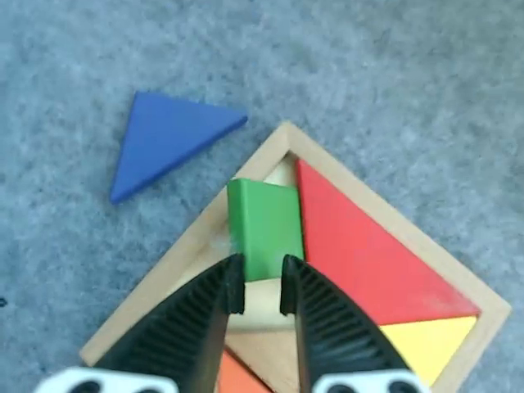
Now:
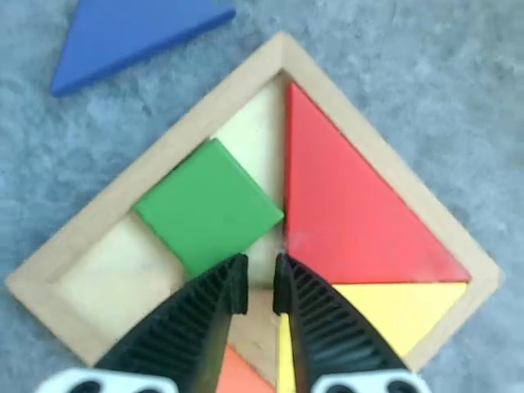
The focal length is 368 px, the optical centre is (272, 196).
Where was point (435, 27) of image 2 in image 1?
[413, 102]
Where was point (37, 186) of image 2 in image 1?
[101, 277]
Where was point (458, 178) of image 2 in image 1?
[455, 226]
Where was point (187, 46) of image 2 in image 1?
[212, 148]
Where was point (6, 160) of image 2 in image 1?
[76, 259]
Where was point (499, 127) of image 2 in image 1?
[483, 177]
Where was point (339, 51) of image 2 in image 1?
[335, 134]
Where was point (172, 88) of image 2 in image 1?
[203, 183]
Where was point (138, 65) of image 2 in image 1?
[175, 169]
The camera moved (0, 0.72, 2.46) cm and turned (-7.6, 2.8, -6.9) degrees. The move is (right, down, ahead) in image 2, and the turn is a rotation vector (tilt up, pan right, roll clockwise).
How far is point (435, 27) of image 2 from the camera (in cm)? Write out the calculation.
In image 1: (413, 102)
Lens distortion: small
Corrected for the turn = (413, 102) rotated by (7.6, -2.8, 6.9) degrees = (411, 68)
Shift in y = 68 - 27 = 41 px
Pixels from centre = 68 - 196 = -128 px
Depth = (focal length * move down - pixels from centre * move ahead) / shift = (368 * 0.72 - (-128) * 2.46) / 41 = (264.96 - (-314.88)) / 41 = 579.84 / 41 = 14.1 cm
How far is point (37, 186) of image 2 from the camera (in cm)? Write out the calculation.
In image 1: (101, 277)
Lens distortion: small
Corrected for the turn = (101, 277) rotated by (7.6, -2.8, 6.9) degrees = (76, 206)
Shift in x = 76 - 37 = 39 px
Pixels from centre = 76 - 272 = -196 px
Depth = (focal length * move right - pixels from centre * move ahead) / shift = (368 * 0 - (-196) * 2.46) / 39 = (0 - (-482.16)) / 39 = 482.16 / 39 = 12.4 cm
